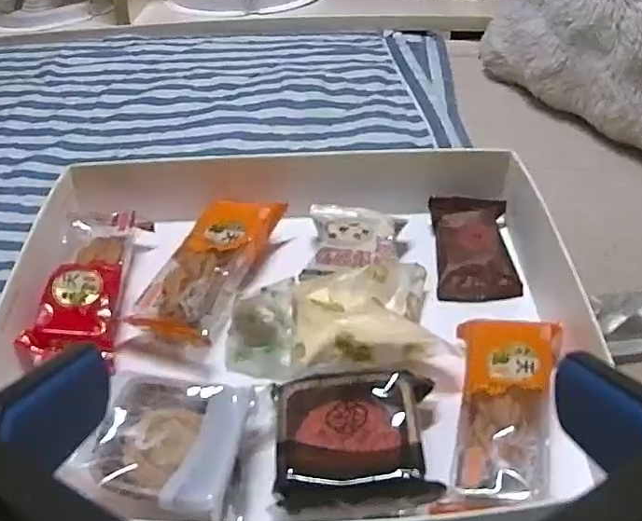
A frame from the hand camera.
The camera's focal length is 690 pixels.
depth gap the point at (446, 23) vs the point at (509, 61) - 10.2 centimetres
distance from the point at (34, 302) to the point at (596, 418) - 38.3 centimetres
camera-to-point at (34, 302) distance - 41.8 centimetres
